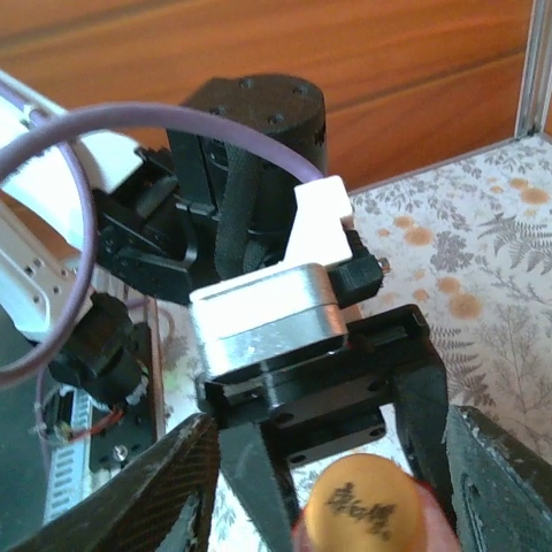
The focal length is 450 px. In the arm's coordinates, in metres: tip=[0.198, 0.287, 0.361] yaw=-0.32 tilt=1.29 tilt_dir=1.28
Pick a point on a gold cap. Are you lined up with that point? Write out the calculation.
Gold cap: at (363, 506)
Spot straight below the gripper: (346, 479)
Offset right in the image ≈ 0.003 m
Offset up in the image ≈ -0.006 m
Image right, in the arm's axes = (cos(yaw), sin(yaw)) = (cos(-0.32), sin(-0.32)) = (0.949, -0.315)
Image up, in the arm's axes = (-sin(yaw), cos(yaw)) = (0.315, 0.949)
Move = offset right · image right + offset up · image up = 0.003 · (0.949, -0.315) + (-0.006) · (0.315, 0.949) = (0.001, -0.007) m
New position = tip + move = (0.198, 0.287) + (0.001, -0.007) = (0.199, 0.280) m
Length of the move = √(0.001² + (-0.007)²) = 0.007 m
Lined up (within 0.02 m)? 0.007 < 0.02, so yes
